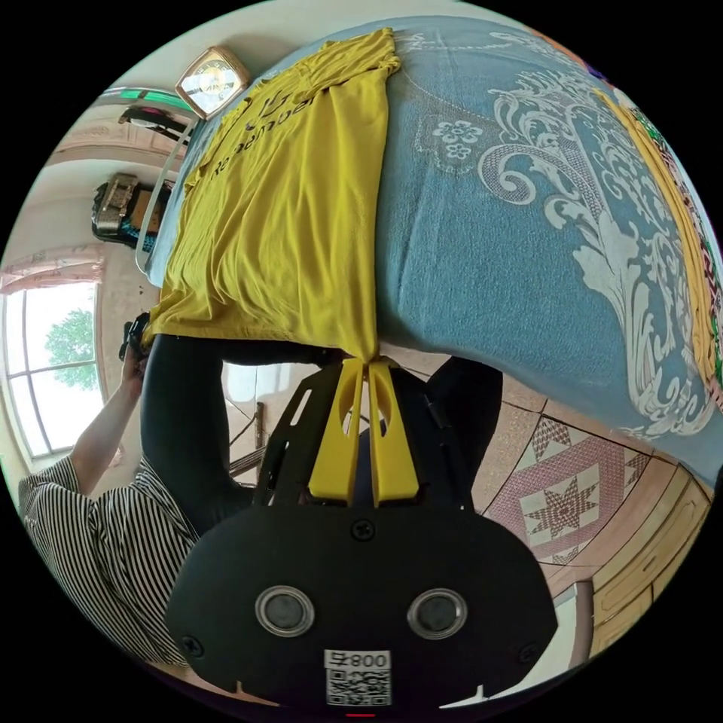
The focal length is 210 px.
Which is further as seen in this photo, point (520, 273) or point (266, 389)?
point (266, 389)

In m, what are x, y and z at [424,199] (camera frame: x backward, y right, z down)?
(-0.126, 0.045, -0.126)

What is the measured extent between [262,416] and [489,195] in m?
1.582

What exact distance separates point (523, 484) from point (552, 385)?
82.9cm

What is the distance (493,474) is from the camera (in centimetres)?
67.0

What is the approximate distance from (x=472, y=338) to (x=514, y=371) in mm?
48

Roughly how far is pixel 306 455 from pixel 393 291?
0.126 m

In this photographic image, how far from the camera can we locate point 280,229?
18.4cm

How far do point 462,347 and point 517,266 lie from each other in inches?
2.71

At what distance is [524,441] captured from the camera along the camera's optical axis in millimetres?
606

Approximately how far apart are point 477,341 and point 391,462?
0.109 metres

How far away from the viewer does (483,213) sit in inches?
4.28

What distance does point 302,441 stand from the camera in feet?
0.239

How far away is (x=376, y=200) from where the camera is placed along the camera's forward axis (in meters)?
0.141

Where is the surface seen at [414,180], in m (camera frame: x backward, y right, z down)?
(-0.128, 0.040, -0.149)

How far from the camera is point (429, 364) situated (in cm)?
75.2

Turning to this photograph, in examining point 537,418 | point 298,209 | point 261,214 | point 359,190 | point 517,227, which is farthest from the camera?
point 537,418

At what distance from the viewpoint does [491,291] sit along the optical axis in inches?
4.55

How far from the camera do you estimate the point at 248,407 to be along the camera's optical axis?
143.2 cm

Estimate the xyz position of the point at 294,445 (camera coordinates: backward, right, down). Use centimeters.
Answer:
(-7.1, -2.5, 2.9)

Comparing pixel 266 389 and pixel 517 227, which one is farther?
pixel 266 389

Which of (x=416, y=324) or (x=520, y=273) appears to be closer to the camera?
(x=520, y=273)

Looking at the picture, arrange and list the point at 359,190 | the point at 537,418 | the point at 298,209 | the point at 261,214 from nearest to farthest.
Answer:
the point at 359,190 < the point at 298,209 < the point at 261,214 < the point at 537,418
